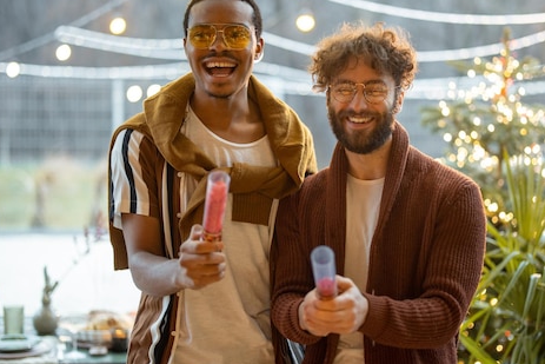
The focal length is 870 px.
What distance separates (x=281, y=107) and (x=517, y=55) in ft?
24.5

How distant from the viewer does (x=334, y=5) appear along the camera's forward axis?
9.89m

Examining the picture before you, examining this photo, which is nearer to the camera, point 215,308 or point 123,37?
point 215,308

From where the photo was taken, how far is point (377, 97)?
1.82 meters

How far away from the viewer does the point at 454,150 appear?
177 inches

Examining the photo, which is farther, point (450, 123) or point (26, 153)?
point (26, 153)

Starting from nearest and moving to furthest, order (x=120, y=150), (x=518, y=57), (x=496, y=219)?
1. (x=120, y=150)
2. (x=496, y=219)
3. (x=518, y=57)

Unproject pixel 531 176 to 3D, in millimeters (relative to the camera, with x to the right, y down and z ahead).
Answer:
(944, -21, 3135)

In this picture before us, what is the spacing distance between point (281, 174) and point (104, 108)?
7.61 meters

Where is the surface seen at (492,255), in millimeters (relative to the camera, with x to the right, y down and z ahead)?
(792, 263, 3104)

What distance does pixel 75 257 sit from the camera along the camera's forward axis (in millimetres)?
7474

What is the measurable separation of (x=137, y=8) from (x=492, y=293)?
723 cm

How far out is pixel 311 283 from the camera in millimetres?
1865

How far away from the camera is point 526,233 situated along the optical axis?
3.20m

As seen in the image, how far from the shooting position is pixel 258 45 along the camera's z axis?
2.08 meters

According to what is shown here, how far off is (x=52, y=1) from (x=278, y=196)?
8.59 metres

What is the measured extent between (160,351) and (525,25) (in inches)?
305

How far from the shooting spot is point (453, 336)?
1814 mm

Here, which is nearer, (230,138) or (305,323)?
(305,323)

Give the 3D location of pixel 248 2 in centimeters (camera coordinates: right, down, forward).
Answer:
(-5, -42, 201)

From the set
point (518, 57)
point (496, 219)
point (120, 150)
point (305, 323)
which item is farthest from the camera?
point (518, 57)

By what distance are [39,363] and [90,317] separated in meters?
0.49

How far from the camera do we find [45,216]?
8.90m
